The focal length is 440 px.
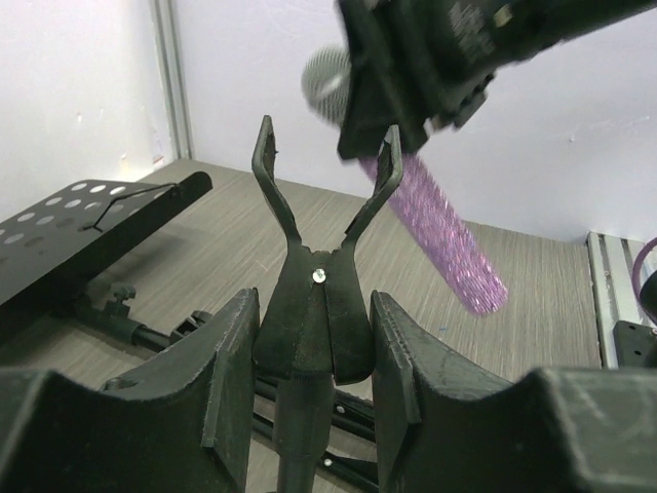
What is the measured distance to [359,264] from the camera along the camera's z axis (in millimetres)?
566

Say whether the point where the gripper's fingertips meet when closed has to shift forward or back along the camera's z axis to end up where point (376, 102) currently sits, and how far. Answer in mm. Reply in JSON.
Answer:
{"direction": "forward", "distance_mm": 129}

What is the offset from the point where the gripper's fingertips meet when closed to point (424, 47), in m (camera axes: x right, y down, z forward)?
(0.057, -0.127, 0.092)

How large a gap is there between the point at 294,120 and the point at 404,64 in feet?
1.640

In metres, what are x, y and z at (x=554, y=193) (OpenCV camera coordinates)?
(0.321, -0.075, 0.632)

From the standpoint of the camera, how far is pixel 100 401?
4.2 centimetres

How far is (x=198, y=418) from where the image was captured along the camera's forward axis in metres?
0.067

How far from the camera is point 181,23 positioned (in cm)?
73.1

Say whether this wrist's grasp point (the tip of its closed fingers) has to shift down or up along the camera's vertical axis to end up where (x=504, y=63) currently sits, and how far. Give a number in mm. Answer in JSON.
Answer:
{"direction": "up", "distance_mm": 116}

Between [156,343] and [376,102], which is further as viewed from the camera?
[156,343]

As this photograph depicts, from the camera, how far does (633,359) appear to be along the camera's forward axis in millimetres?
431

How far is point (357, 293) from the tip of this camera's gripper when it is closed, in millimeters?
27

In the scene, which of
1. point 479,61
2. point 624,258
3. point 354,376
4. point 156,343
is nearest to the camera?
point 354,376

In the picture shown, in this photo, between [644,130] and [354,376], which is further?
[644,130]

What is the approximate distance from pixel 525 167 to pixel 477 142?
0.075 meters

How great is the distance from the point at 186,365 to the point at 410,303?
44.3 centimetres

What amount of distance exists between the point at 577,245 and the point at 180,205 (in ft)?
1.759

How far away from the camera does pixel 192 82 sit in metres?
0.778

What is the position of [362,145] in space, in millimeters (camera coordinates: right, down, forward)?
(24, -70, 308)

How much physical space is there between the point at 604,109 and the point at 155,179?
67.3 cm

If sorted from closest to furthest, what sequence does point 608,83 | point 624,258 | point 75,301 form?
point 75,301, point 608,83, point 624,258

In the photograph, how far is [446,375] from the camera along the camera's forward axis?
0.076 meters

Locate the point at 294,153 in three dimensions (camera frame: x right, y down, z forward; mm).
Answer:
(-59, -159, 757)

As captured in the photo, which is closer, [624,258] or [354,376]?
[354,376]

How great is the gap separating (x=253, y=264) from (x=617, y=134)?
492 mm

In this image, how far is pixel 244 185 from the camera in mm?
746

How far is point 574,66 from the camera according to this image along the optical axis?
1.800ft
